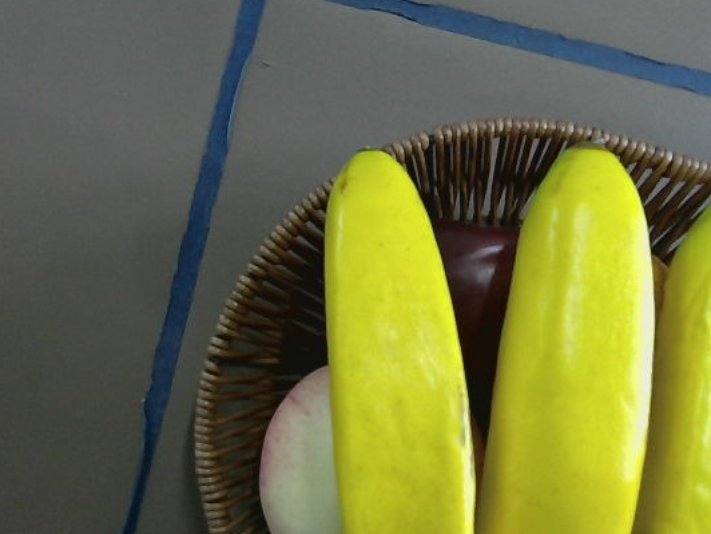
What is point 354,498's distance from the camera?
0.157 meters

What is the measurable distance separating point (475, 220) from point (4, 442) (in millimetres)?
223

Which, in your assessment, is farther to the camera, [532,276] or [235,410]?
[235,410]

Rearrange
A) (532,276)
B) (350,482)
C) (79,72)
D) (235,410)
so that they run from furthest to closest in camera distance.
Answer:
(79,72) > (235,410) > (532,276) > (350,482)

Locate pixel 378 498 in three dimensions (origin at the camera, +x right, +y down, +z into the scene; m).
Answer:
(0.006, 0.058, 0.155)

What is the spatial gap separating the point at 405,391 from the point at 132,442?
0.161 meters

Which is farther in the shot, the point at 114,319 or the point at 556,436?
the point at 114,319

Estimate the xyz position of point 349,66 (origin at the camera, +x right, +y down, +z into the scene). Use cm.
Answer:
(-0.3, -8.6, 26.8)

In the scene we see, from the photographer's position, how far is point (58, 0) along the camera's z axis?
0.262m

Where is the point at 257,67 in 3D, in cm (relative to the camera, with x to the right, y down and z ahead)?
(-4.2, -8.6, 26.6)

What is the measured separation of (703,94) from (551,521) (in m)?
0.210

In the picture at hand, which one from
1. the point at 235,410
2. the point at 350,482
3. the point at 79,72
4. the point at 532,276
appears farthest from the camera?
the point at 79,72

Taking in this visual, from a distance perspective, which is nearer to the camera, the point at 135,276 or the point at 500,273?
the point at 500,273

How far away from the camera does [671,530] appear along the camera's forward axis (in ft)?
0.539

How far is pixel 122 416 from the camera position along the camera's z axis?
0.870 ft

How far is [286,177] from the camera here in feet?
0.877

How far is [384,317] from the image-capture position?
16.1 cm

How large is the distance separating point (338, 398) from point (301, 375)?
0.308ft

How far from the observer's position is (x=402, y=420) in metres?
0.156

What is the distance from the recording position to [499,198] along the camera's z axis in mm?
248

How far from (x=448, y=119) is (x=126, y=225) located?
147mm

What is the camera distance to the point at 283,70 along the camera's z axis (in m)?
0.267

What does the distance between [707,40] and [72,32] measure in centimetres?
27.5
